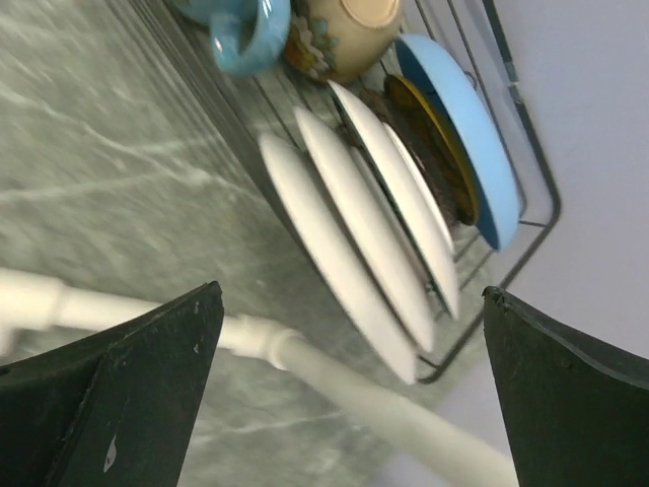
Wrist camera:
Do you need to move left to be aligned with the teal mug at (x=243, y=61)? yes
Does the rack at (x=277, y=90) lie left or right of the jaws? left
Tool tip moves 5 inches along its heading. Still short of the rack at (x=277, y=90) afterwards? yes
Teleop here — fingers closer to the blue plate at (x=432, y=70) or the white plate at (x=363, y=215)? the white plate
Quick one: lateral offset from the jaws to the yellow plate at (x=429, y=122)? 2.0 inches to the right
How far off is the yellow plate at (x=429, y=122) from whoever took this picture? 12.7 inches
